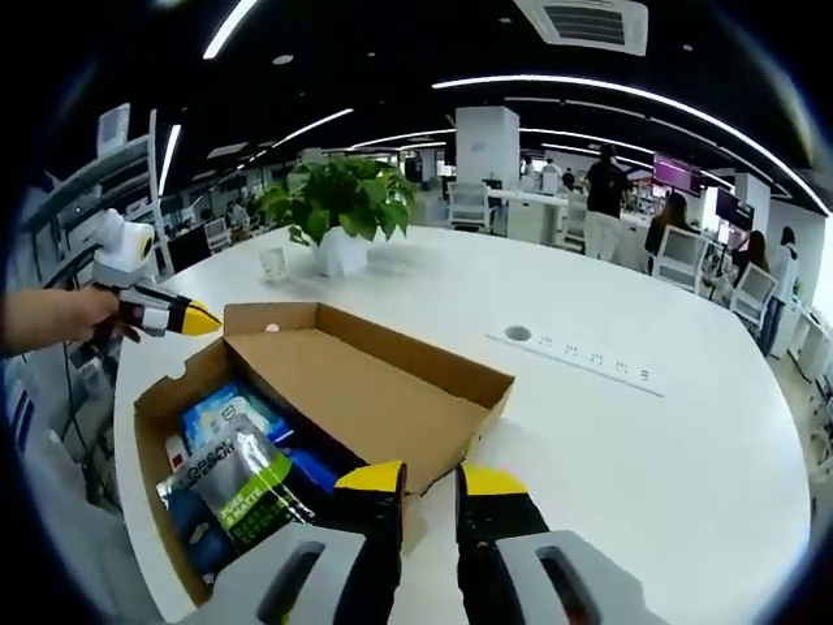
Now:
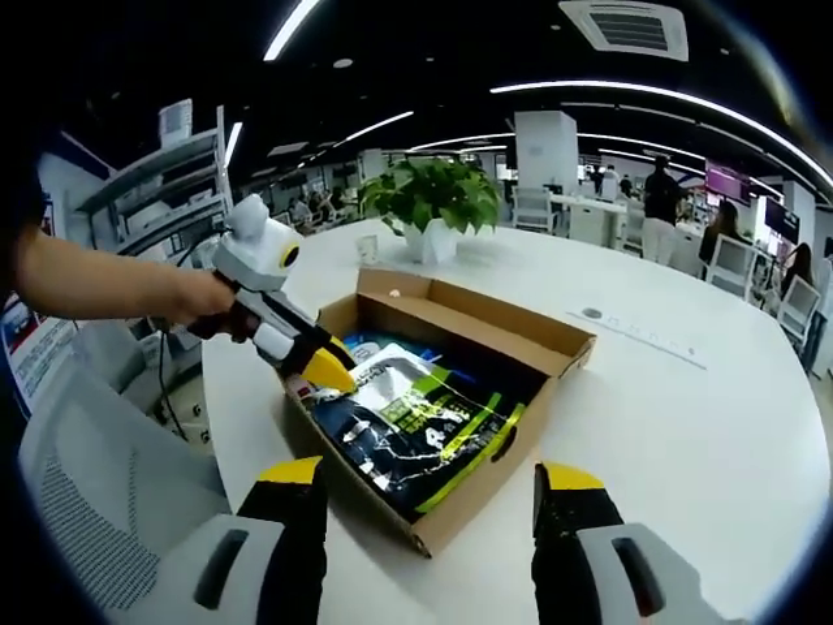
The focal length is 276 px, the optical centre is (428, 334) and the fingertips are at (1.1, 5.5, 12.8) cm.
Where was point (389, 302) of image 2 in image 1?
[248, 353]
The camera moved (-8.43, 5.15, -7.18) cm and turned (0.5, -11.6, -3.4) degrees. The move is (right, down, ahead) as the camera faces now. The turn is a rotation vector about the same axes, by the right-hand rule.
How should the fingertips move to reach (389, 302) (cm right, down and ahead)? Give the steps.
Match in image 1: (248, 353)
Lens distortion: too large to triangulate
Depth by eye ≈ 35.5 cm
Right of the camera = (x - centre x) · depth / focal length = (389 - 428) · 35.5 / 276 = -5.0 cm
Down from the camera = (y - centre y) · depth / focal length = (302 - 334) · 35.5 / 276 = -4.1 cm
Offset = (right, down, depth) - fingertips = (-5.0, -4.1, 35.5) - (1.1, 5.5, 12.8) = (-6.1, -9.6, 22.7) cm
Would the fingertips close on that exact spot? no
